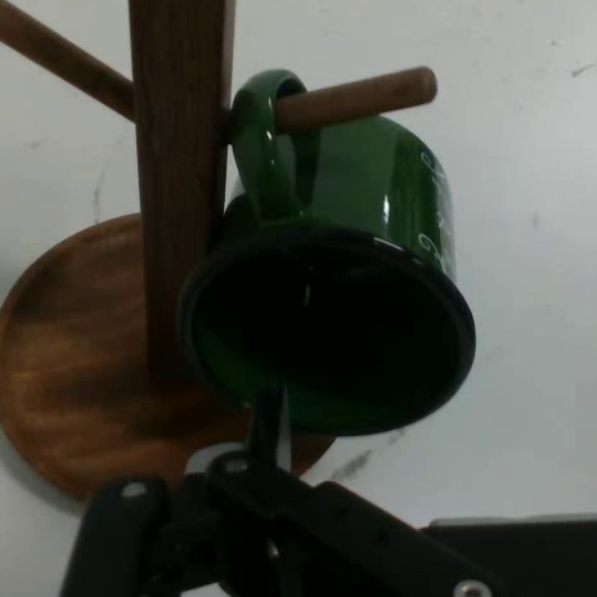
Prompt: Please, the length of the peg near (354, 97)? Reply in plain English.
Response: I'd say 0.043 metres.

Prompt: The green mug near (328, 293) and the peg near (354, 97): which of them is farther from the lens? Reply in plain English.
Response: The farther one is the green mug.

